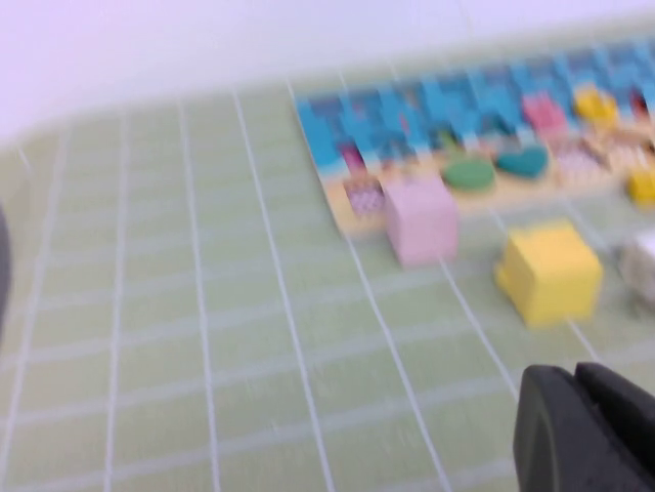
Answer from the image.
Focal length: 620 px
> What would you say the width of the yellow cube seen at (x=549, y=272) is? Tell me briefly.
2.2 inches wide.
